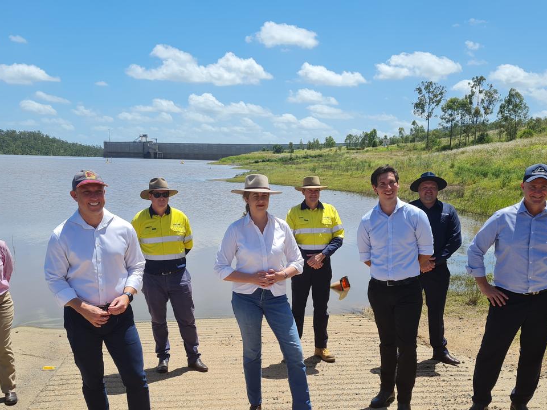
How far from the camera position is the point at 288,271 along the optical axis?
4045 mm

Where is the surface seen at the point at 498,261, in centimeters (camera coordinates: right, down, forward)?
(197, 49, 418)

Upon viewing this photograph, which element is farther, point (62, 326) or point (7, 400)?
point (62, 326)

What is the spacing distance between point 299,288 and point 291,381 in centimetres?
181

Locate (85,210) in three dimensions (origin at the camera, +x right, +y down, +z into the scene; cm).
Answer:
(-136, 4, 336)

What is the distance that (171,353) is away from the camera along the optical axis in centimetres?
609

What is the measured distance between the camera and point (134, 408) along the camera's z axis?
140 inches

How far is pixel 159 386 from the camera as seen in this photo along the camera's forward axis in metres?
5.01

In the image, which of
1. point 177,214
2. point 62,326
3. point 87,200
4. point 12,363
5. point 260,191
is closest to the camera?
point 87,200

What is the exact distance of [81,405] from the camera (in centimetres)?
454

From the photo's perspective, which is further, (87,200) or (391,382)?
(391,382)

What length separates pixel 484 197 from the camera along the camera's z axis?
2250 centimetres

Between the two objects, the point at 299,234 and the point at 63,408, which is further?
the point at 299,234

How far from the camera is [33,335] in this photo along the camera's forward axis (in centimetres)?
689

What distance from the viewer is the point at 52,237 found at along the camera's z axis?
130 inches

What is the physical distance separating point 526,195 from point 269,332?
415 cm

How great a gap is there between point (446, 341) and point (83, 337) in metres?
4.23

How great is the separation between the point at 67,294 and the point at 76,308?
0.37ft

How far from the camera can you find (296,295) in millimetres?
5711

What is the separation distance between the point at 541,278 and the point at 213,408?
3.14m

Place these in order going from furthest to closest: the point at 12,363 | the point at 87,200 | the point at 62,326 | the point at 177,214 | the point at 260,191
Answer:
the point at 62,326 > the point at 177,214 > the point at 12,363 > the point at 260,191 > the point at 87,200

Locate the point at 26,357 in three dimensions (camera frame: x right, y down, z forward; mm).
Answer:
(-3158, 1956, 5910)

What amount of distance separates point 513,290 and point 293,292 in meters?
2.51
